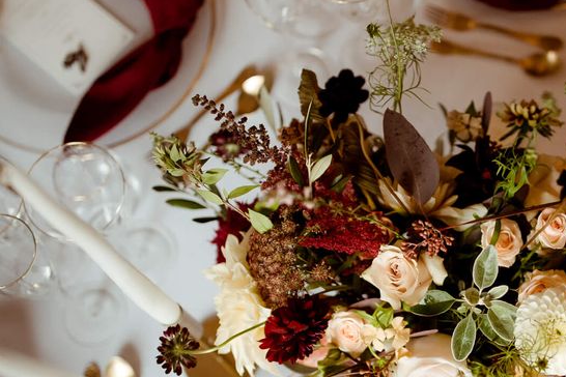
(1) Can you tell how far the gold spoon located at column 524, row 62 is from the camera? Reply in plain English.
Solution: Roughly 1.115 m from the viewpoint.
